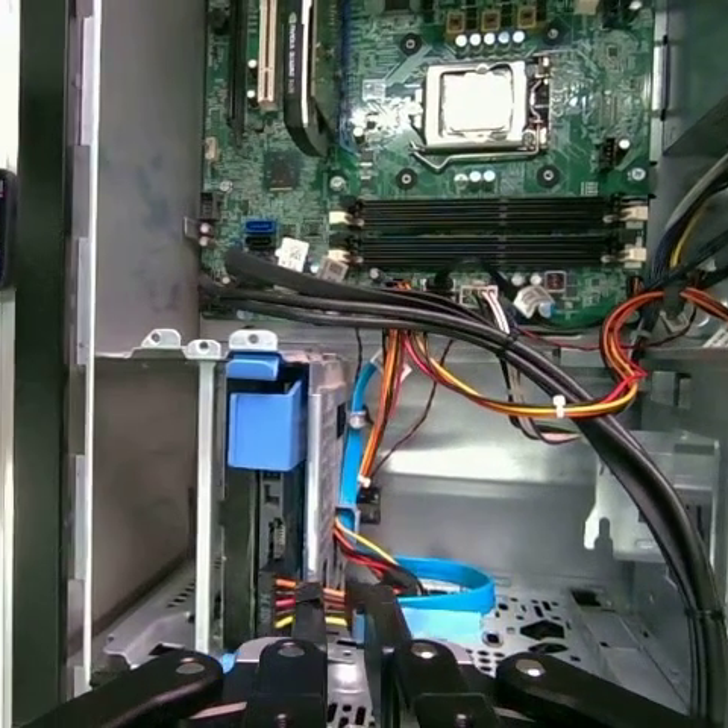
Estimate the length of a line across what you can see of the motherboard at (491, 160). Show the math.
True span ≈ 24.5 cm
Edges: (204, 153), (650, 164)
Span in the image = √((650 − 204)² + (164 − 153)²) = 446 px
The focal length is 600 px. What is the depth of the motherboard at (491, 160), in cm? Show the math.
Distance = focal length × true span ÷ span in the image = 600 × 24.5 ÷ 446 = 33.0 cm
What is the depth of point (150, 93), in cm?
30.1
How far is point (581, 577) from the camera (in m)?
0.338
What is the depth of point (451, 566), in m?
0.239
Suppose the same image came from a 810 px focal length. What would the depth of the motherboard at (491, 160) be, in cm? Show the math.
Distance = focal length × true span ÷ span in the image = 810 × 24.5 ÷ 446 = 44.5 cm
